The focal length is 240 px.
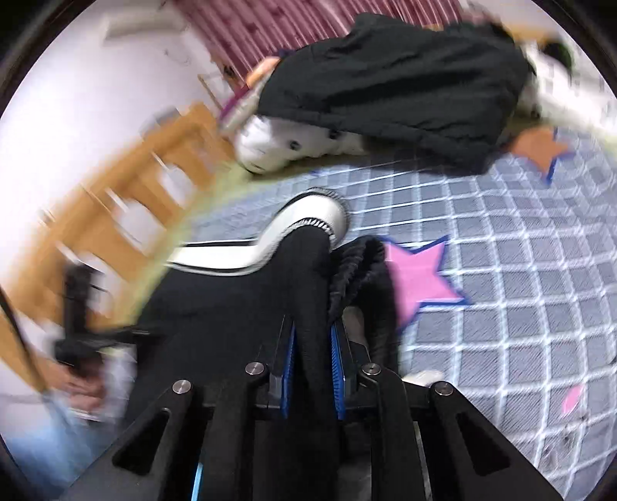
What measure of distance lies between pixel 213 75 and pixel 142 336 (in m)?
2.521

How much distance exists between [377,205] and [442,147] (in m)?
0.131

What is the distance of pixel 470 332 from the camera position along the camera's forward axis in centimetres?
15.8

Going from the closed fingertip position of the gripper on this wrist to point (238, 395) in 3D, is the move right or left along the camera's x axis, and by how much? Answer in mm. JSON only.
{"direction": "left", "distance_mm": 24}

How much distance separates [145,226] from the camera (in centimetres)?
67.5

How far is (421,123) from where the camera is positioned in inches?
10.63

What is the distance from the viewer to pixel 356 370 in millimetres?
78

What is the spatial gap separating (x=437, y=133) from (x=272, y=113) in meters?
0.320

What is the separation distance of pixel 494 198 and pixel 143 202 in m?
0.949

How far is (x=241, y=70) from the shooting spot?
1.686 meters

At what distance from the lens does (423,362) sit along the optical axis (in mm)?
163

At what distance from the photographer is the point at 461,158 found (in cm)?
25.7

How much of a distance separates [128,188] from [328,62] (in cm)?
73.4

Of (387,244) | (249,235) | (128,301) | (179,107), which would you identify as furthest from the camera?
(179,107)

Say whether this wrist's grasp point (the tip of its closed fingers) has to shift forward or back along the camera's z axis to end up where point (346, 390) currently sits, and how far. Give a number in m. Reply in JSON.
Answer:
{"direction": "back", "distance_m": 0.060}

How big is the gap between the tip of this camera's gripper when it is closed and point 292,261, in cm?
4.4

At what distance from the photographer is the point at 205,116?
0.912m

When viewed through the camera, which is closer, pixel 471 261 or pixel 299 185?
pixel 471 261

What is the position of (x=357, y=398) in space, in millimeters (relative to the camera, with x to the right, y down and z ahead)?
(14, 44, 67)

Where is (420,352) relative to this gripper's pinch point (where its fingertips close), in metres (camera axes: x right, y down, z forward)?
(0.087, 0.036, 0.041)

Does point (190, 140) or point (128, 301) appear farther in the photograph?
point (190, 140)

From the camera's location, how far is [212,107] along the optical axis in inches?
63.70

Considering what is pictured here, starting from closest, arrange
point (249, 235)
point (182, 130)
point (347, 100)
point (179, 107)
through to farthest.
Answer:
point (347, 100), point (249, 235), point (182, 130), point (179, 107)

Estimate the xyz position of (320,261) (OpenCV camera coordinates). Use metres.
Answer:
(0.004, -0.001, 0.138)

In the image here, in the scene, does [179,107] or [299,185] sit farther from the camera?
[179,107]

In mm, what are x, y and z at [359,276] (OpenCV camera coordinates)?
(26, 7, 133)

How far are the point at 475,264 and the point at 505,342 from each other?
8.4 centimetres
